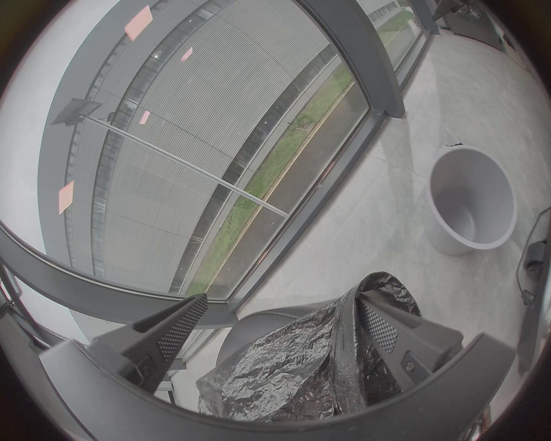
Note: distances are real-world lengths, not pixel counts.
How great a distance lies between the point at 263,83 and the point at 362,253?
2.207 ft

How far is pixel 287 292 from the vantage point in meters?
0.663

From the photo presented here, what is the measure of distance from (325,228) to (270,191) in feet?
0.940

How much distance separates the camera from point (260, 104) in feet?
1.322

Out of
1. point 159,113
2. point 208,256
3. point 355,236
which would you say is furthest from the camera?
point 208,256

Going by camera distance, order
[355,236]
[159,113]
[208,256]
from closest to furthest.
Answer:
[159,113], [355,236], [208,256]

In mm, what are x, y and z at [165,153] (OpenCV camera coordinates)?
(-331, -203, 362)

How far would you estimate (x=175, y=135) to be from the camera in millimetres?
350

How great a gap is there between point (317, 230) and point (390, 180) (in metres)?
0.374

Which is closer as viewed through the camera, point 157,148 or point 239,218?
point 157,148

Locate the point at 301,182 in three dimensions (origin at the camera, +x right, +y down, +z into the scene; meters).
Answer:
(0.117, -0.174, 0.648)

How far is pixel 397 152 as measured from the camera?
47.8 cm

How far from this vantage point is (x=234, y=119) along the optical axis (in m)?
0.399

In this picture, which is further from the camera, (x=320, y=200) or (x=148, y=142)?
(x=320, y=200)

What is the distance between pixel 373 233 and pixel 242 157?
0.542m

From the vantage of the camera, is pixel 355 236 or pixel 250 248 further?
pixel 250 248

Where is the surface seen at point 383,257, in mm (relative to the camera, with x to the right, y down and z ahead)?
(370, 125, 432)

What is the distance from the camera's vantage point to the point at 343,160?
2.009 ft

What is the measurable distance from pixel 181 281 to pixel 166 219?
0.366m

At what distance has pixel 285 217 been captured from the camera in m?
0.724

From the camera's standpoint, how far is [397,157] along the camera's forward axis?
0.476 m

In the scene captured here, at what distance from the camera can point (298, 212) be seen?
0.711 meters

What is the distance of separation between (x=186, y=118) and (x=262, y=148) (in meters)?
0.266
